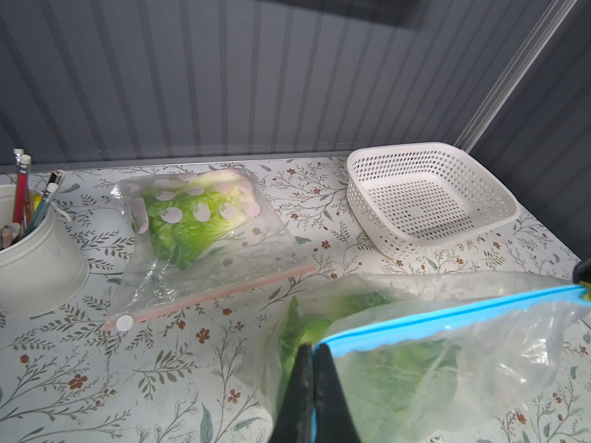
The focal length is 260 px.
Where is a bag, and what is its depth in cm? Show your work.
Pixel: (179, 208)
Opposite edges: (171, 174), (210, 299)
Size in pixels = sqrt((210 - 171)^2 + (299 - 174)^2) = 131 px
True size: about 18.4 cm
Distance = focal length * true size / size in pixels = 260 * 18.4 / 131 = 36.5 cm
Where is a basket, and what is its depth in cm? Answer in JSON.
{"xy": [426, 197], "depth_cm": 62.0}
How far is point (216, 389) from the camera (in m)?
0.30
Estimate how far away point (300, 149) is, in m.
0.67
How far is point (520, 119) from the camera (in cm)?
72.1
